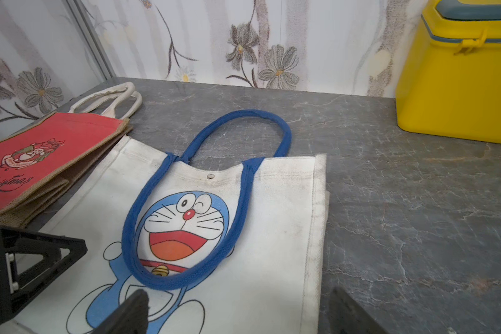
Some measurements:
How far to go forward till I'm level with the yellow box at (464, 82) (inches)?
Roughly 9.7 inches
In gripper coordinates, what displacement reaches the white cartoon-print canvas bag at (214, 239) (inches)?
1.0 inches left, 3.1 inches down and 5.2 inches forward
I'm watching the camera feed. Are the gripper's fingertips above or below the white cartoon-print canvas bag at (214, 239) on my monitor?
Below
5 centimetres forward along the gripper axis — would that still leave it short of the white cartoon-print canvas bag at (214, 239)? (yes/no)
Yes
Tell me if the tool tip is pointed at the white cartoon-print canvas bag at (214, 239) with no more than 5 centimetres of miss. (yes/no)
No
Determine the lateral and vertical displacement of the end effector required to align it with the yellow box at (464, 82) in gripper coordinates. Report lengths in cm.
30.5 centimetres right and 7.3 centimetres up
